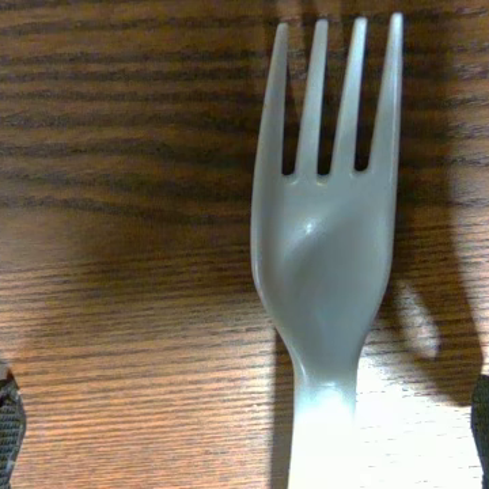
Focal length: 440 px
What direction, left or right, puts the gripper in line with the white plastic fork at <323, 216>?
right
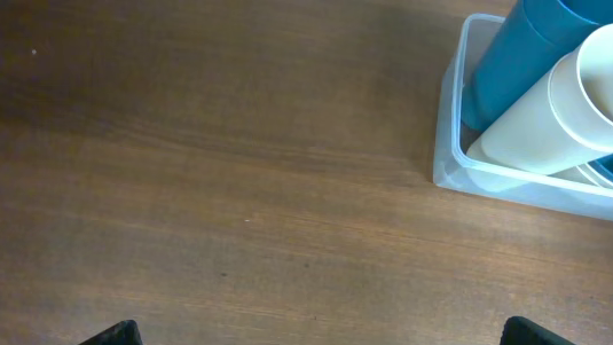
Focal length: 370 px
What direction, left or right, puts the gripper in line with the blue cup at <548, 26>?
right
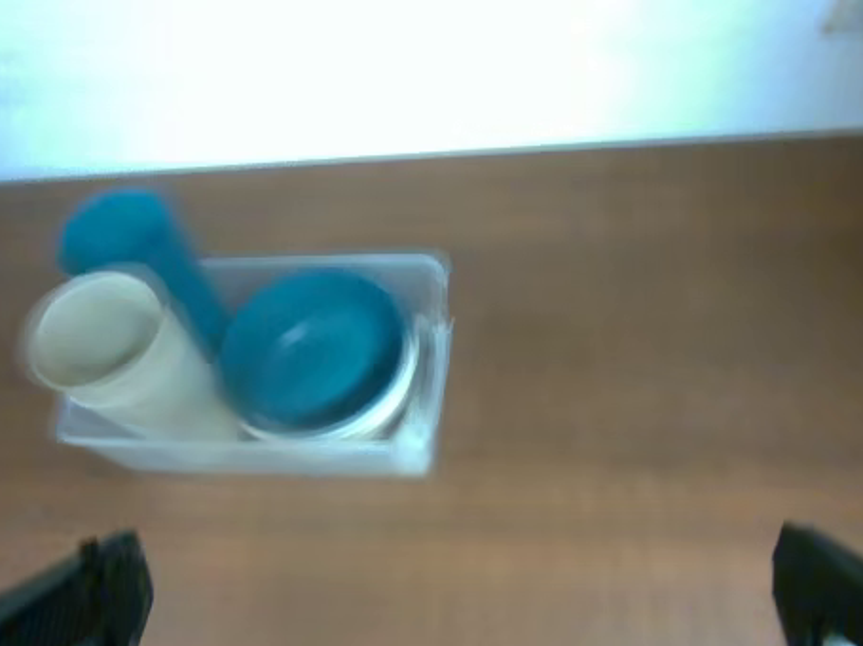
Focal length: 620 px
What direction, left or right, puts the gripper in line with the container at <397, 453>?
left
